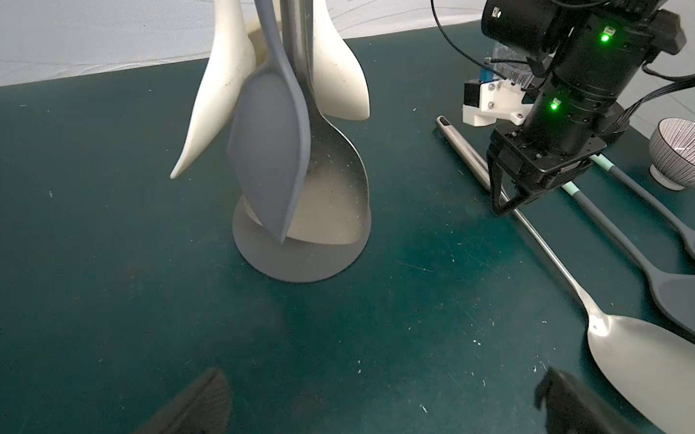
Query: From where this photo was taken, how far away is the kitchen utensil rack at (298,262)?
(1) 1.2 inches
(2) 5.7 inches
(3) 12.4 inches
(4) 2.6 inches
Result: (3) 12.4 inches
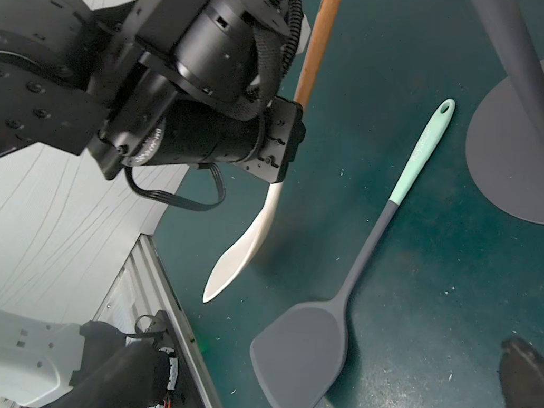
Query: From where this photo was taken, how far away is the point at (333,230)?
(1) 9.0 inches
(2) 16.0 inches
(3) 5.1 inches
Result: (2) 16.0 inches
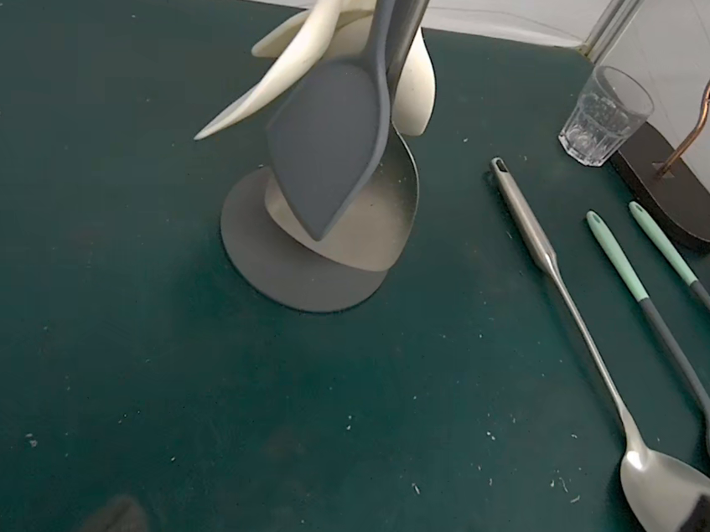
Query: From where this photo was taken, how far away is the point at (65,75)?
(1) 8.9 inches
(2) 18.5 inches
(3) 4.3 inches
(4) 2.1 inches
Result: (2) 18.5 inches
